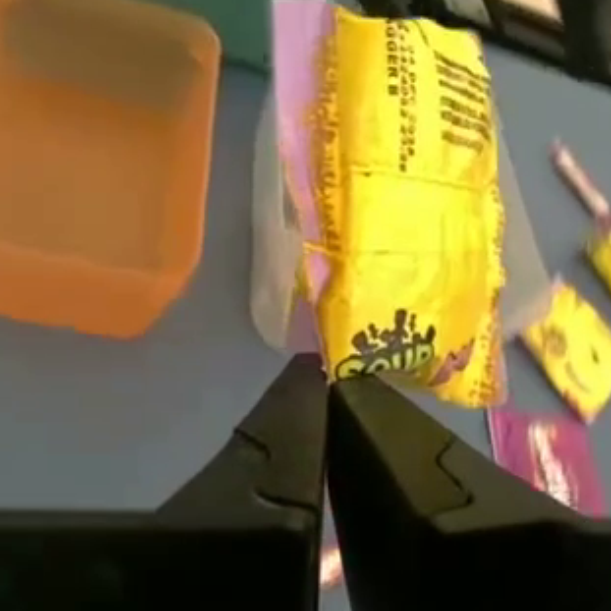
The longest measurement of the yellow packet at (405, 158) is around 6.3 centimetres.
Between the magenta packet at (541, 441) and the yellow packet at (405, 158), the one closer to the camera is the yellow packet.
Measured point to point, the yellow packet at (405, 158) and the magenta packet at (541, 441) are 31.5 centimetres apart.
